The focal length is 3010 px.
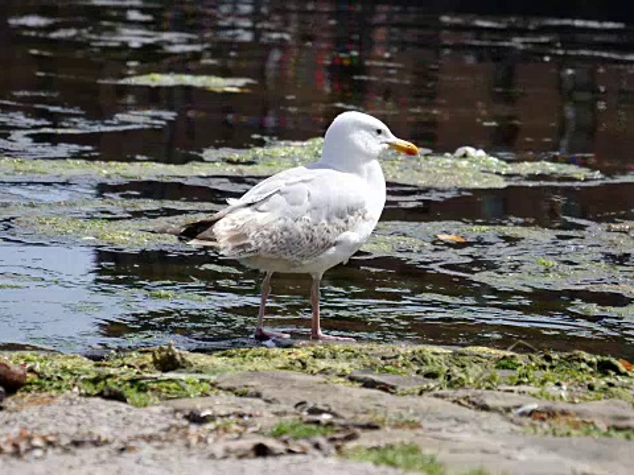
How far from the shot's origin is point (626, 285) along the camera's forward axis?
20160 mm

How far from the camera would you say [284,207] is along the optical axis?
656 inches

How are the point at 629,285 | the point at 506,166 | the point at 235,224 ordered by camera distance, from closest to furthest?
1. the point at 235,224
2. the point at 629,285
3. the point at 506,166

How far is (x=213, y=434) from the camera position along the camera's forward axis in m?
11.1

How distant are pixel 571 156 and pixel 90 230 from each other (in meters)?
11.3

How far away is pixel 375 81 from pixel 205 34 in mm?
11810

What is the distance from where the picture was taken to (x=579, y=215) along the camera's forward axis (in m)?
25.2

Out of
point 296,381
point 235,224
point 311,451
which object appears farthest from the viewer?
point 235,224

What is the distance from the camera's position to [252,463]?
1019 centimetres

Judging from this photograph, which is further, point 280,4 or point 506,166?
point 280,4

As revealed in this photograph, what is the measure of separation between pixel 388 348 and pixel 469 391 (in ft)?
8.63

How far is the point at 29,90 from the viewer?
122ft

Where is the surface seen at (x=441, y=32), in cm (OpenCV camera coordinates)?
(251, -414, 6059)

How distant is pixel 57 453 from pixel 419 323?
7608mm

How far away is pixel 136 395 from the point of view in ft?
41.0

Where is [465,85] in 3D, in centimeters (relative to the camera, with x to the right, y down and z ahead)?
(219, -225, 4430)

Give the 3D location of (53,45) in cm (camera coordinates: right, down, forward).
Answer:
(-420, -307, 4793)

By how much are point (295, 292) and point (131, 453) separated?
9.11 m

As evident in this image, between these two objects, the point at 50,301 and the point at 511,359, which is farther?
the point at 50,301

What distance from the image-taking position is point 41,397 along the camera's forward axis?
12428mm

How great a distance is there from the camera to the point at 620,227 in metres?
24.2

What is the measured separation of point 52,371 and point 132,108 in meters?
21.7

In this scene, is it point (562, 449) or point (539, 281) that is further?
point (539, 281)
